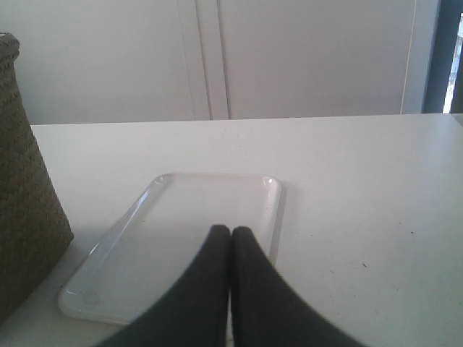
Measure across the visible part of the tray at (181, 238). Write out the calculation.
Real size ~ 28.6 cm
Edges: (64, 286), (283, 187)
Apparent size = sqrt((283 - 64)**2 + (286 - 187)**2) = 240 px
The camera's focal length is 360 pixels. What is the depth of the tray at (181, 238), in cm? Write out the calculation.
Depth = focal length * real size / apparent size = 360 * 28.6 / 240 = 42.9 cm
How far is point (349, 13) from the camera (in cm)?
70.9
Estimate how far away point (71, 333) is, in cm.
32.3
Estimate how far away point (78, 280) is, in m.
0.382
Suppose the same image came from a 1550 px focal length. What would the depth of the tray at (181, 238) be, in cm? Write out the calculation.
Depth = focal length * real size / apparent size = 1550 * 28.6 / 240 = 184.7 cm
